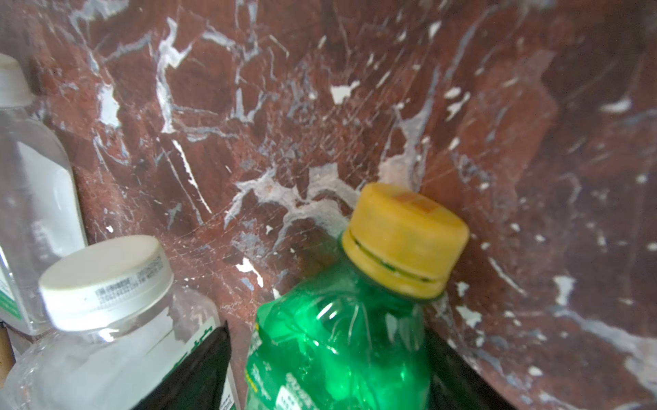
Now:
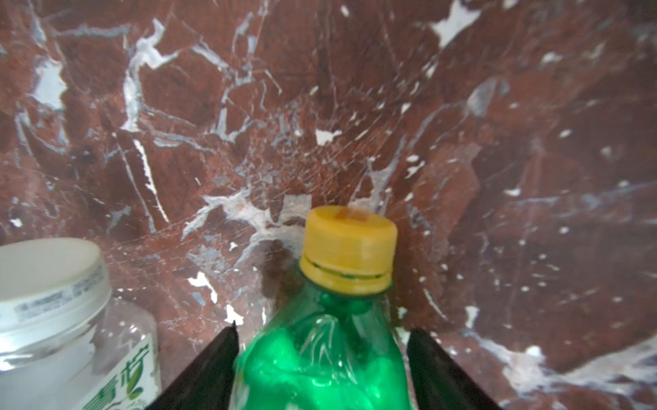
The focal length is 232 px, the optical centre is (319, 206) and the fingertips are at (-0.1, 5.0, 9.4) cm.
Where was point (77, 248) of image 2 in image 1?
[140, 242]
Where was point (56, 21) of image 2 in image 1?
[102, 49]
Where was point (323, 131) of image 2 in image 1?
[339, 86]
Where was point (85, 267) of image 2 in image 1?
[145, 257]
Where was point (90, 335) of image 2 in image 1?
[164, 316]
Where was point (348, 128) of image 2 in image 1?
[366, 75]
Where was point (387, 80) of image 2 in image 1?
[406, 1]
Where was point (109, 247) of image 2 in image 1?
[172, 242]
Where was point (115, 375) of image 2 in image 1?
[187, 351]
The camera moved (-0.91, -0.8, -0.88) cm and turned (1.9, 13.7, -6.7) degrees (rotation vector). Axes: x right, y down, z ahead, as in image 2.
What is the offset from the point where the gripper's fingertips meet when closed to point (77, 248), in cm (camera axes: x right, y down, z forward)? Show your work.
In image 1: (140, 242)
Lens distortion: small
With the camera's turn undone = (140, 242) rotated by (-1.9, -13.7, 6.7) degrees = (23, 230)
Shift in x = 23 - 77 = -54 px
Pixels from centre = 23 - 319 = -296 px
Depth = (focal length * move right - pixels from centre * move ahead) / shift = (232 * (-0.91) - (-296) * (-0.88)) / (-54) = (-211.12 - 260.48) / (-54) = -471.6 / (-54) = 8.7 cm
Right of the camera = (x - centre x) * depth / focal length = (77 - 319) * 8.7 / 232 = -9.1 cm
Down from the camera = (y - centre y) * depth / focal length = (248 - 206) * 8.7 / 232 = 1.6 cm
From the fingertips = (right, down, depth) - fingertips = (-9.1, 1.6, 8.7) - (-0.1, 5.0, 9.4) = (-9.0, -3.4, -0.7) cm
Is that point where the fingertips would close? no
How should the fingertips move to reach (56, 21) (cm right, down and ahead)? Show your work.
In image 1: (102, 49)
Lens distortion: small
With the camera's turn undone = (102, 49) rotated by (-1.9, -13.7, 6.7) degrees = (4, -20)
Shift in x = 4 - 56 = -52 px
Pixels from centre = 4 - 319 = -315 px
Depth = (focal length * move right - pixels from centre * move ahead) / shift = (232 * (-0.91) - (-315) * (-0.88)) / (-52) = (-211.12 - 277.2) / (-52) = -488.32 / (-52) = 9.4 cm
Right of the camera ≈ -10.7 cm
Down from the camera ≈ -7.1 cm
From the fingertips = (right, down, depth) - fingertips = (-10.7, -7.1, 9.4) - (-0.1, 5.0, 9.4) = (-10.6, -12.1, 0.0) cm
Is that point where the fingertips would close? no
